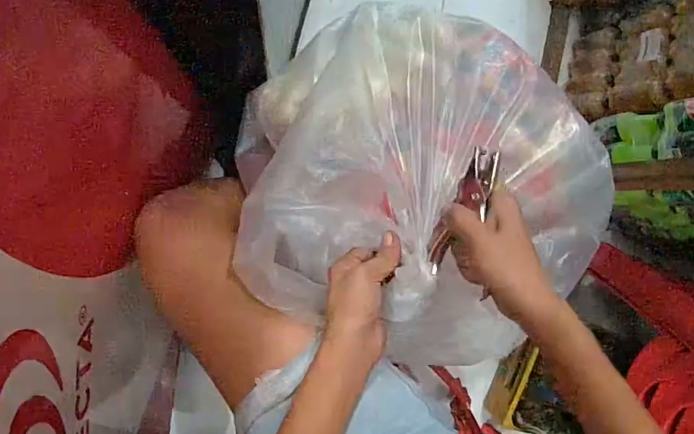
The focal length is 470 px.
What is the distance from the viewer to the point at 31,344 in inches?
9.28

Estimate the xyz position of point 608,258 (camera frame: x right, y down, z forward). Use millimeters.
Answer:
(521, 59, 826)

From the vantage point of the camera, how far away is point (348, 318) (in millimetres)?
347

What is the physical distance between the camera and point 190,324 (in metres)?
0.400

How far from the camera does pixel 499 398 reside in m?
0.908

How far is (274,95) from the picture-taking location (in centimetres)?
52.3

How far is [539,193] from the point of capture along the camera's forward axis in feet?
1.439

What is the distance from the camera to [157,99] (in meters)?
0.474

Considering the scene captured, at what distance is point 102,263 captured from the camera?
0.434 metres

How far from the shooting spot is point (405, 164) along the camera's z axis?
1.411ft
